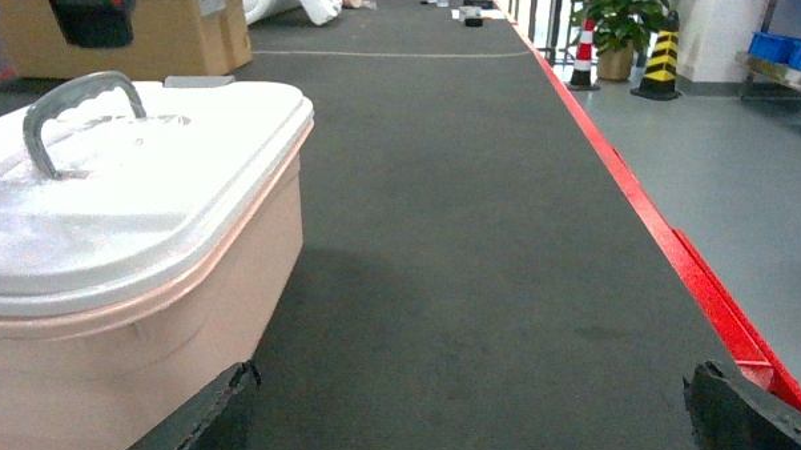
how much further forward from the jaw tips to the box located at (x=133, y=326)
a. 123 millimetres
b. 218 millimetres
a. 123 millimetres
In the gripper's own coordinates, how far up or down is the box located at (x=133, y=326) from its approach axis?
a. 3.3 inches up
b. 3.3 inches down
b. 3.3 inches down
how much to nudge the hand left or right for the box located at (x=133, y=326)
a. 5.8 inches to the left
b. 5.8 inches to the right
a. 5.8 inches to the left
